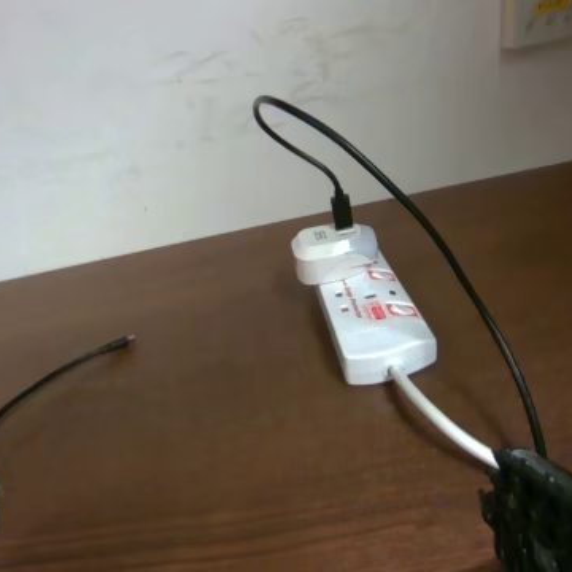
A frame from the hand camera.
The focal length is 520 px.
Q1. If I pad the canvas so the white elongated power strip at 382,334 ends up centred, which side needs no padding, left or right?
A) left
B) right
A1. A)

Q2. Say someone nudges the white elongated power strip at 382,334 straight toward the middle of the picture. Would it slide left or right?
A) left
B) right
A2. A)

